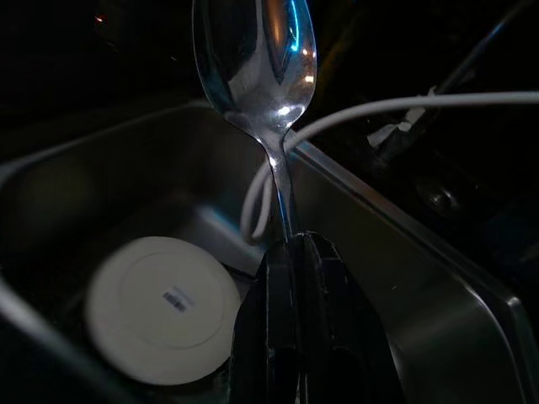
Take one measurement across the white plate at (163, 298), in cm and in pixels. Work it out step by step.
True span ≈ 20.0 cm
Edges: (144, 382), (177, 239)
Span in the image = √((177 - 144)² + (382 - 239)²) = 147 px
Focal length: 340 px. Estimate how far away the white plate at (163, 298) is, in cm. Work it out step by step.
Depth = focal length · true span / span in the image = 340 · 20.0 / 147 = 46.3 cm
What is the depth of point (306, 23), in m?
0.14
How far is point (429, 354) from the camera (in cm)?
43.7
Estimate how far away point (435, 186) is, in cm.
55.7
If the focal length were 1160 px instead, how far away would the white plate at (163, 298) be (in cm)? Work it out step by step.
Depth = focal length · true span / span in the image = 1160 · 20.0 / 147 = 157.8 cm
